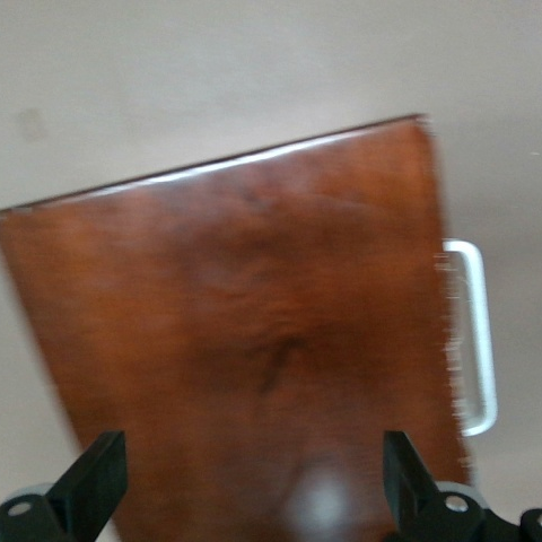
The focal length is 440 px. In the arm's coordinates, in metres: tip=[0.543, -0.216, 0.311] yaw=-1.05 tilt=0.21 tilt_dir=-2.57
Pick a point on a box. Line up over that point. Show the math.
Box: pixel (246, 340)
Going straight down, the gripper lands at: (263, 324)
Gap right in the picture ≈ -0.011 m
Gap up in the picture ≈ -0.011 m
Picture right, in the arm's axes = (cos(yaw), sin(yaw)) = (cos(-1.05), sin(-1.05)) = (0.498, -0.867)
Picture up, in the arm's axes = (-sin(yaw), cos(yaw)) = (0.867, 0.498)
Move = gap right * picture right + gap up * picture up = -0.011 * (0.498, -0.867) + (-0.011) * (0.867, 0.498) = (-0.015, 0.004) m
New position = tip + move = (0.543, -0.216) + (-0.015, 0.004) = (0.528, -0.212) m
Distance to move = sqrt((-0.015)^2 + 0.004^2) = 0.016 m
Lined up before the move (within 0.02 m)? 0.016 < 0.02, so yes
